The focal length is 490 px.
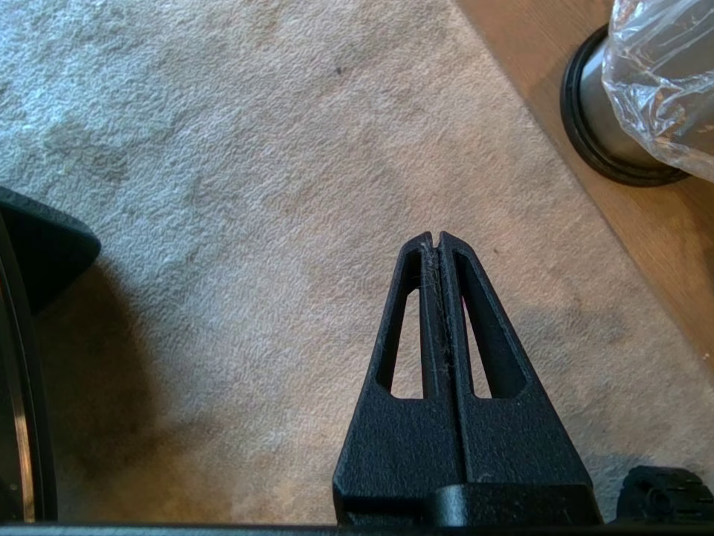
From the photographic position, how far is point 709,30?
346mm

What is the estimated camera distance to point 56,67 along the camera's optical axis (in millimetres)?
688

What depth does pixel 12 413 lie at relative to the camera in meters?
0.206

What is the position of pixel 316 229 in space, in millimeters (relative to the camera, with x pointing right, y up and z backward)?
(-52, 50, -654)

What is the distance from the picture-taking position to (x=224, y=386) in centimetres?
65.3

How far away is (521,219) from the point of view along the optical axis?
0.637 meters

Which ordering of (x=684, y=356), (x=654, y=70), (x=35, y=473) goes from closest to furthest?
(x=35, y=473)
(x=654, y=70)
(x=684, y=356)

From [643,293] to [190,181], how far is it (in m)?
0.624

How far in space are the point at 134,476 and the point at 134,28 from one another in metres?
0.598

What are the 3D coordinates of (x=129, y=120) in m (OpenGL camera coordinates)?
(-0.303, 0.196, -0.678)

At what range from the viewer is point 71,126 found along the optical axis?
2.239 feet

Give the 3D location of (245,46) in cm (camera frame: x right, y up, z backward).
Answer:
(-14.9, 29.7, -67.3)

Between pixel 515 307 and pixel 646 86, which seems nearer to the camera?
pixel 646 86

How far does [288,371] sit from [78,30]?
0.538m

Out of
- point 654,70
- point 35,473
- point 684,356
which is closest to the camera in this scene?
point 35,473

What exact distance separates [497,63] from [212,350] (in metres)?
0.541

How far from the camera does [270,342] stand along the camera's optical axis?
65.1cm

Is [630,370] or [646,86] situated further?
[630,370]

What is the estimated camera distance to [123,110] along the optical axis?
0.679 metres

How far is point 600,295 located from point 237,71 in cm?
57.0

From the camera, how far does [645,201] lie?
2.067 ft

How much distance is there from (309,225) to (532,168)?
308 millimetres
